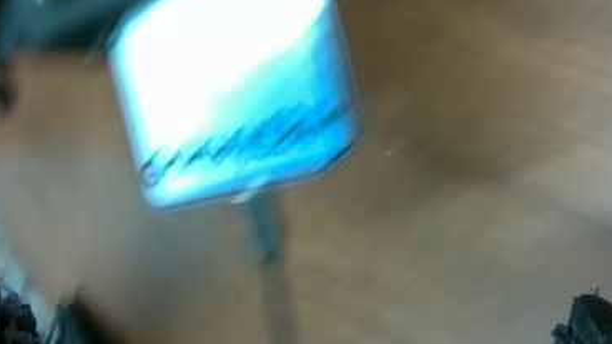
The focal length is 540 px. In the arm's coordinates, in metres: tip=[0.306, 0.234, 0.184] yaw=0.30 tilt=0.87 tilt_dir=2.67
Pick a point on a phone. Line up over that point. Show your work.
Phone: pixel (228, 57)
Going straight down, the gripper lands at: (589, 245)
Gap right in the image ≈ -0.062 m
Gap up in the image ≈ 0.064 m
Image right, in the arm's axes = (cos(yaw), sin(yaw)) = (cos(0.30), sin(0.30)) = (0.955, 0.296)
Image up, in the arm's axes = (-sin(yaw), cos(yaw)) = (-0.296, 0.955)
Move = gap right * image right + gap up * image up = -0.062 * (0.955, 0.296) + 0.064 * (-0.296, 0.955) = (-0.078, 0.043) m
Goal = tip + move = (0.306, 0.234) + (-0.078, 0.043) = (0.228, 0.277) m
Length of the move = sqrt((-0.078)^2 + 0.043^2) = 0.089 m
Lined up before the move (within 0.02 m)? 0.089 >= 0.02, so no
